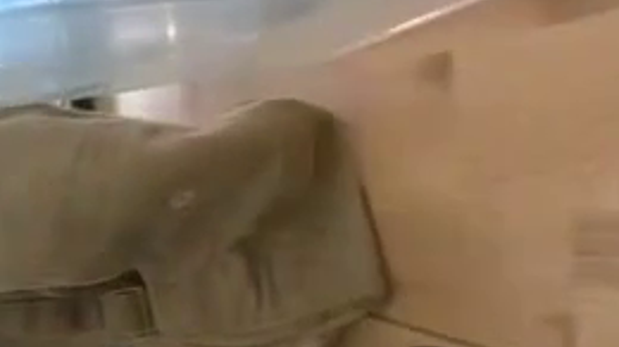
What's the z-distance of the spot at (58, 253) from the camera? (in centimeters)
About 25.0 cm from the camera.
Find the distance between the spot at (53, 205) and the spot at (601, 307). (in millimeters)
About 162 mm.
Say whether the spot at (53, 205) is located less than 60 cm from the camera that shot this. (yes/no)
yes
